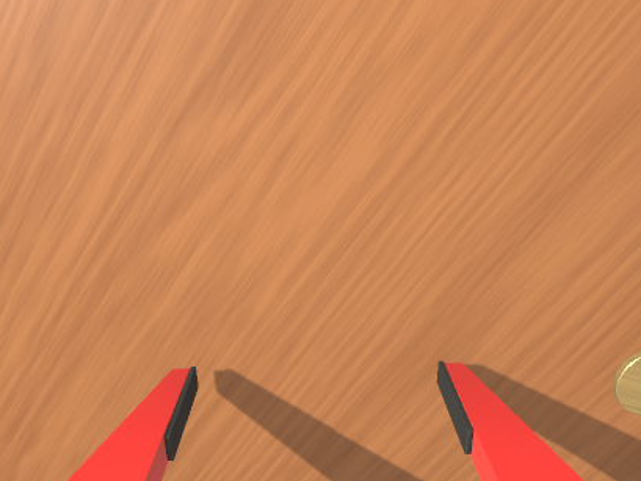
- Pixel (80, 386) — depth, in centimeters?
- I'd say 12.5 cm.
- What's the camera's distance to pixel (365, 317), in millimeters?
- 117 mm from the camera.
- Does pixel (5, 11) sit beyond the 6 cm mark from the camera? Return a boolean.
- True
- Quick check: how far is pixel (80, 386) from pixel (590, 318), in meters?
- My estimate is 0.134 m.
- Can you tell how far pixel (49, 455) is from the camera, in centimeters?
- About 13.4 cm from the camera.
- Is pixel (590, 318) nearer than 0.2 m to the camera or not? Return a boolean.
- True
